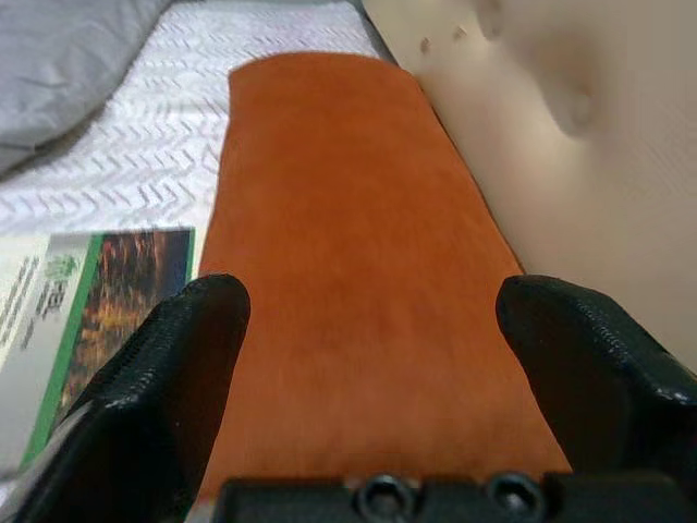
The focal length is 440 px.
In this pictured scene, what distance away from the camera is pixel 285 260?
0.863 ft

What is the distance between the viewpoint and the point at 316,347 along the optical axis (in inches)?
8.97

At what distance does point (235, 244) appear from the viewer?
0.283 m

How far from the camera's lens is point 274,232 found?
0.917 feet

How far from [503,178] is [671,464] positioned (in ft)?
0.997

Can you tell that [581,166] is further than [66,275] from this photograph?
No

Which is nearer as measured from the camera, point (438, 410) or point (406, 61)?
point (438, 410)

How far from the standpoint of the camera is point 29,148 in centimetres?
45.5

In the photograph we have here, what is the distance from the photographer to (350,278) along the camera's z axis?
0.821 ft

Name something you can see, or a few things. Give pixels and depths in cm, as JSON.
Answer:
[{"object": "pillow", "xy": [350, 217], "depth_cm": 28.0}, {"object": "booklet", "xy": [65, 317], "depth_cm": 33.0}]

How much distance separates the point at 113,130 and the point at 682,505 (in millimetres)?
599

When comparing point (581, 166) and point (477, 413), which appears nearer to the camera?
point (477, 413)

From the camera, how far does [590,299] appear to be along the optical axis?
7.8 centimetres

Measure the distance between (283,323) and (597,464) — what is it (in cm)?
18.2

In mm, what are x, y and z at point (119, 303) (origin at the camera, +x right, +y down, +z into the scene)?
(-177, 35, 342)

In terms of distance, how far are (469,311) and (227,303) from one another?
0.183m

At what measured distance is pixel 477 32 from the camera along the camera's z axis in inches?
16.14

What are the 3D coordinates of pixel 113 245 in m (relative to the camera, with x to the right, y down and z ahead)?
(-0.204, -0.012, 0.383)
